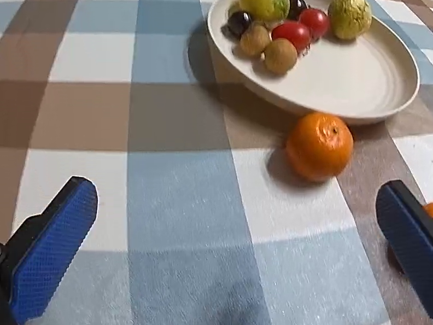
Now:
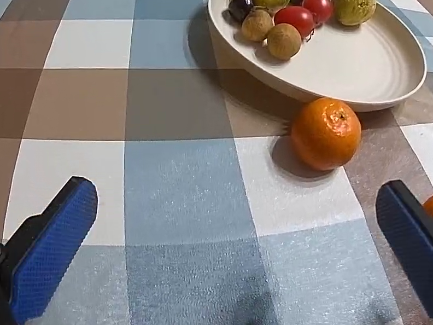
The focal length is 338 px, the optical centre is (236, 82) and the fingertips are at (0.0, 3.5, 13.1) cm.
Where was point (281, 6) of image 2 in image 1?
[279, 22]
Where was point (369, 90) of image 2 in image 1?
[364, 103]
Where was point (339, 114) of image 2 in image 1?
[331, 128]
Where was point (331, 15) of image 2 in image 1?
[327, 29]
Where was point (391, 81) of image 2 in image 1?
[385, 94]
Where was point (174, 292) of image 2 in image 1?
[173, 295]
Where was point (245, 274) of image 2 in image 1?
[241, 279]
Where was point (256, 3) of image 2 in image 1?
[254, 18]
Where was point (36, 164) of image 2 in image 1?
[42, 174]
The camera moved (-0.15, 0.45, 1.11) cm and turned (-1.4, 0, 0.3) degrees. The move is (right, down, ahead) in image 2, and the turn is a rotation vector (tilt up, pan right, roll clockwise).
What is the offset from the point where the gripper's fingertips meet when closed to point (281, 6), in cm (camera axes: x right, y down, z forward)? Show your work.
Match in image 1: (279, 22)
Lens distortion: small
Corrected for the turn = (279, 22) rotated by (1.4, 0, -0.3) degrees = (279, 13)
Parallax in y = 13 - 6 = 7 px, too small to triangulate
Estimated depth ≈ 34.5 cm
Right of the camera ≈ 4.8 cm
Down from the camera ≈ -8.0 cm
From the fingertips = (right, down, depth) - fingertips = (4.8, -8.0, 34.5) - (0.0, 3.5, 13.1) = (4.8, -11.5, 21.4) cm
Between the fingers? no
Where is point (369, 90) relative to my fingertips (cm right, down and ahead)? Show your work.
Match in image 1: (364, 103)
Lens distortion: small
Corrected for the turn = (364, 103) rotated by (1.4, 0, -0.3) degrees = (364, 94)
Parallax in x = 364 - 369 = -5 px, too small to triangulate
Estimated depth ≈ 29.8 cm
Right of the camera ≈ 12.5 cm
Down from the camera ≈ 0.7 cm
From the fingertips = (right, down, depth) - fingertips = (12.5, 0.7, 29.8) - (0.0, 3.5, 13.1) = (12.5, -2.8, 16.7) cm
Between the fingers? no
